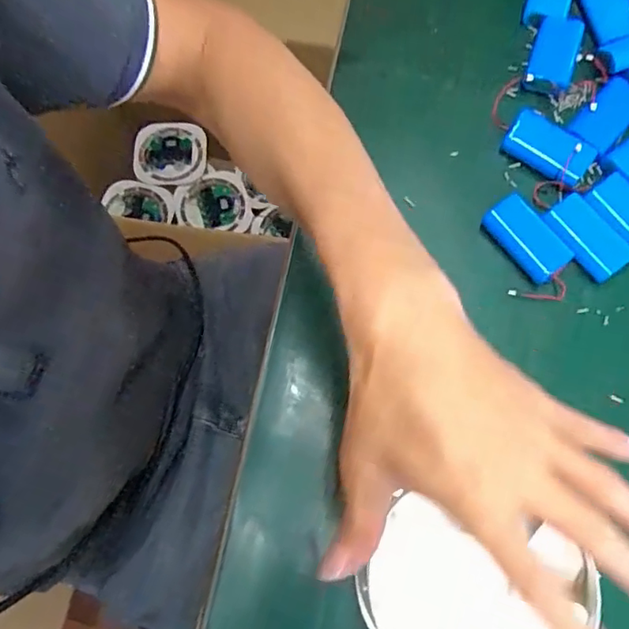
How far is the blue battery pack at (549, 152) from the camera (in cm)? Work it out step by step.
Opposite edges: (511, 125), (585, 173)
Physical size ≈ 7.1 cm
Size in pixels = √((585 - 511)² + (173 - 125)²) = 88 px
Focal length ≈ 550 px
Distance = focal length · physical size / size in pixels = 550 · 7.1 / 88 = 44.4 cm
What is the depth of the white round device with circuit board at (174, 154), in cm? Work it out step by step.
Opposite edges: (133, 152), (207, 152)
Physical size ≈ 14.6 cm
Size in pixels = 207 - 133 = 74 px
Distance = focal length · physical size / size in pixels = 550 · 14.6 / 74 = 108.5 cm
